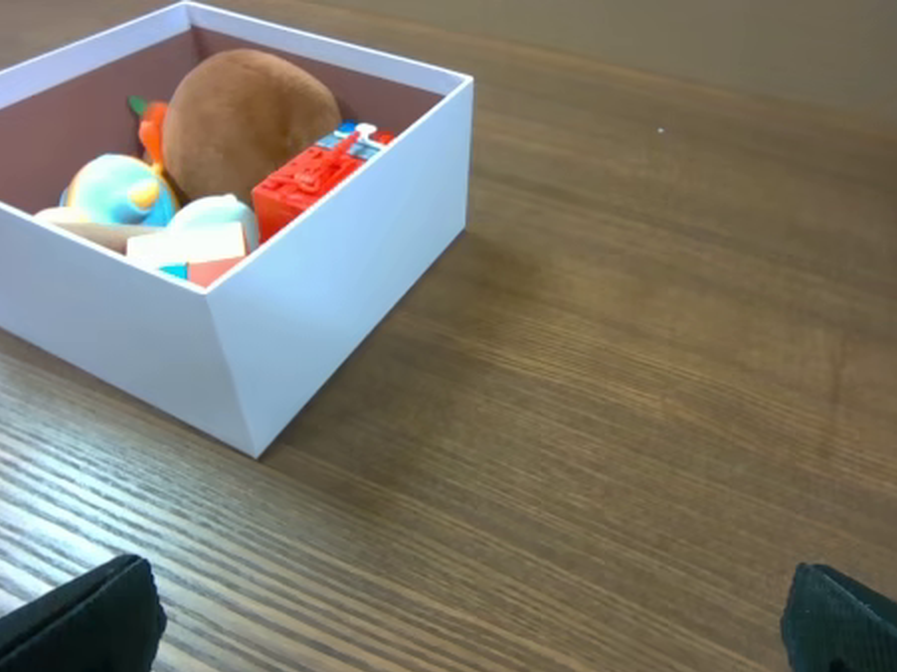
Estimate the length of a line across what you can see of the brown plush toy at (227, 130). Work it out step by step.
Actual size ≈ 8.6 cm
Edges: (173, 179), (298, 68)
Size in pixels = √((298 − 173)² + (179 − 68)²) = 167 px
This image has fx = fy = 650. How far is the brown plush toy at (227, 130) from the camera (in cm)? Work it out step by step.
Distance from the camera = focal length × actual size / size in pixels = 650 × 8.6 / 167 = 33.5 cm
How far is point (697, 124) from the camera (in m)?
0.498
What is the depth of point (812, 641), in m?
0.088
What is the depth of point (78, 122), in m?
0.334
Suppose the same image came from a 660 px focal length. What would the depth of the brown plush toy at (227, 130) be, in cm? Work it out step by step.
Distance from the camera = focal length × actual size / size in pixels = 660 × 8.6 / 167 = 34.0 cm
